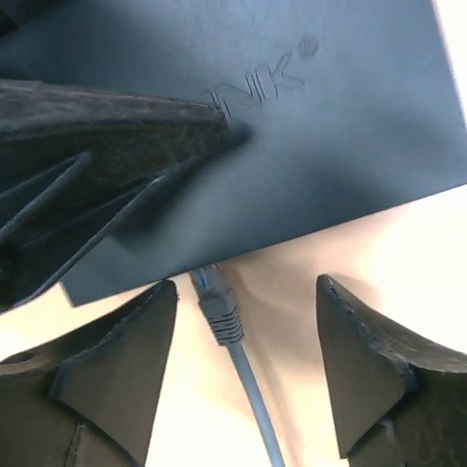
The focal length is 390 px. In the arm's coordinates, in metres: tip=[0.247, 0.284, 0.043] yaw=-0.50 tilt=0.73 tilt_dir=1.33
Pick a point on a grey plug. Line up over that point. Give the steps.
Grey plug: pixel (219, 309)
Spot straight below the gripper: (258, 271)
Gap right in the image ≈ -0.014 m
Gap up in the image ≈ -0.013 m
Image right, in the arm's axes = (cos(yaw), sin(yaw)) = (cos(-0.50), sin(-0.50)) = (0.878, -0.479)
Image up, in the arm's axes = (-sin(yaw), cos(yaw)) = (0.479, 0.878)
Move = gap right * image right + gap up * image up = -0.014 * (0.878, -0.479) + (-0.013) * (0.479, 0.878) = (-0.019, -0.005) m
Goal = tip + move = (0.247, 0.284) + (-0.019, -0.005) = (0.228, 0.279) m
Length of the move = sqrt((-0.019)^2 + (-0.005)^2) = 0.01965 m
Lined up before moving (within 0.02 m)? 0.01965 < 0.02, so yes
